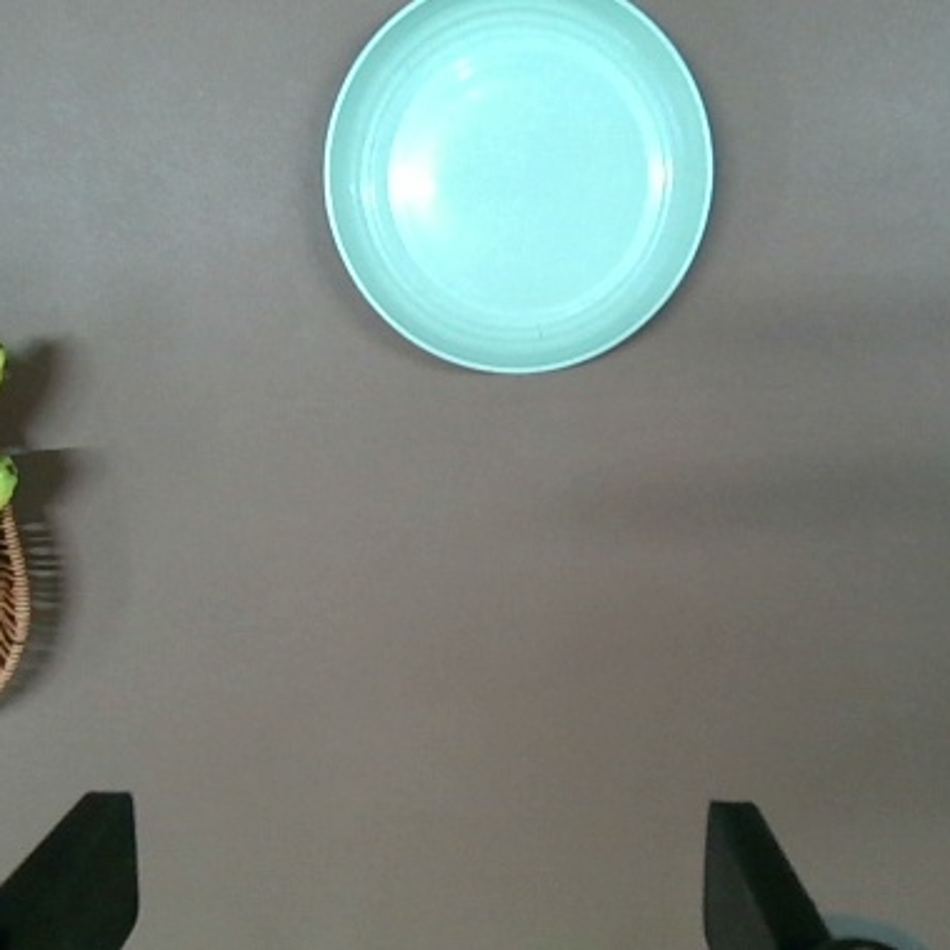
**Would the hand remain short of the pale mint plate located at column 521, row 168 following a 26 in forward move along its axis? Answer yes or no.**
No.

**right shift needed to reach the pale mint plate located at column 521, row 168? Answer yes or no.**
Yes.

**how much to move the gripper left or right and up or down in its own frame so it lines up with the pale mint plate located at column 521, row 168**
1.2 in right, 7.9 in up.

